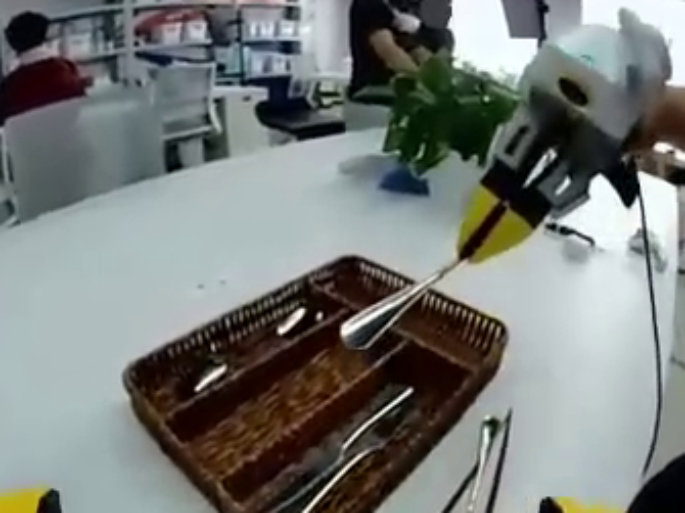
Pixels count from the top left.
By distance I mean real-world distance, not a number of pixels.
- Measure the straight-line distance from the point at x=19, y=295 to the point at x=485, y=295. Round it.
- 0.74 meters
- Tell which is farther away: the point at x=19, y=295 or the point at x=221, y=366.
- The point at x=19, y=295
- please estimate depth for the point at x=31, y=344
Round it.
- 0.46 meters
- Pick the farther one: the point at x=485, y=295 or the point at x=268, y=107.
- The point at x=268, y=107
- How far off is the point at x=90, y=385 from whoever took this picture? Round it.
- 0.42 meters
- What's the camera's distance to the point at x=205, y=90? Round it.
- 2.65 meters
